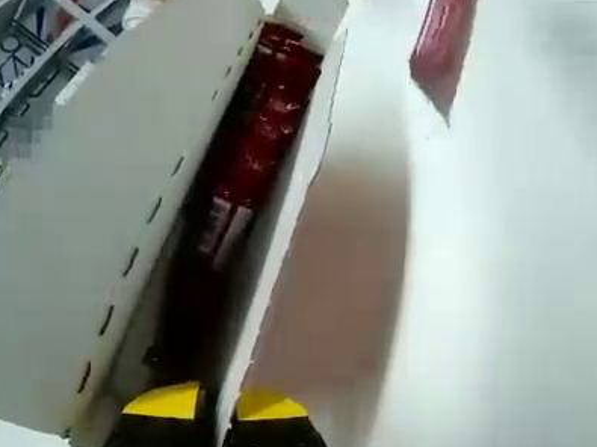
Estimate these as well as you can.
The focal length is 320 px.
Query: Compare the depth of point [478, 126] and point [80, 326]; which is closer to the camera?
Result: That's point [80, 326].
Query: Tell me how far into the scene point [80, 408] sits, measured from the camera.
Result: The camera is 0.079 m from point [80, 408].
Query: What's the 3D distance point [80, 326] to point [478, 126]?
Result: I get 0.249 m.
Query: How far from the camera would you say point [167, 29] is?
Result: About 0.111 m from the camera.
Query: Determine whether point [77, 0] is positioned at a distance of less than 0.8 m from the camera.
Result: no
Query: depth of point [191, 50]
Result: Looks like 0.124 m.
Query: From the camera, how far is point [416, 320]?
Result: Depth: 0.152 m.
